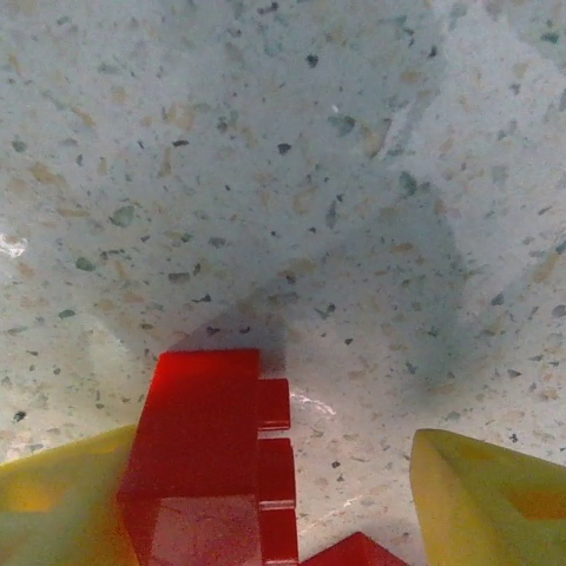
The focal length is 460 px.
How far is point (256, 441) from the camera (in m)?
0.069
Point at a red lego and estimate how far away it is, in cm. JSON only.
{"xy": [208, 489], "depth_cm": 6.3}
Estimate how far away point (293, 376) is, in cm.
9.3
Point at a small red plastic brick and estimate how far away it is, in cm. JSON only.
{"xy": [357, 548], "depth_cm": 11.7}
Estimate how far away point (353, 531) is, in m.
0.119
